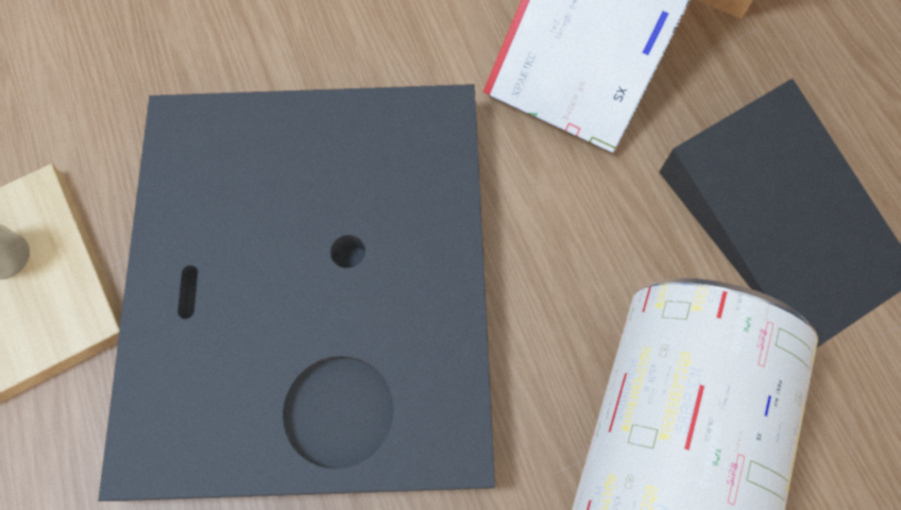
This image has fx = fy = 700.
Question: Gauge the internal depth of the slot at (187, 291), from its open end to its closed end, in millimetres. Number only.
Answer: 11

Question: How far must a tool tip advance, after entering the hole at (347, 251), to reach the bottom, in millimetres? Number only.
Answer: 17

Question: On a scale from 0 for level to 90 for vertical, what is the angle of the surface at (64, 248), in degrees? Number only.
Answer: 0

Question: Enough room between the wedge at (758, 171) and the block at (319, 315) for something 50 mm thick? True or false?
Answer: true

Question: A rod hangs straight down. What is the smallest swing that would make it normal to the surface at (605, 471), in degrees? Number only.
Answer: 62

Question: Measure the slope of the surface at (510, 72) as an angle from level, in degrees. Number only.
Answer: 36

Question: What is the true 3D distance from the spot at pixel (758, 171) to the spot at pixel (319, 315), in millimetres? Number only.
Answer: 220

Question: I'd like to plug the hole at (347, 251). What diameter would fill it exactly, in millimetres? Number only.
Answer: 16

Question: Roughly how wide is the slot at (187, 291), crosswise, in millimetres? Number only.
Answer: 8

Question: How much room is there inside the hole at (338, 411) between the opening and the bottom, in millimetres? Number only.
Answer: 7

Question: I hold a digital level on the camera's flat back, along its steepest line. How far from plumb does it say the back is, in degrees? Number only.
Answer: 71

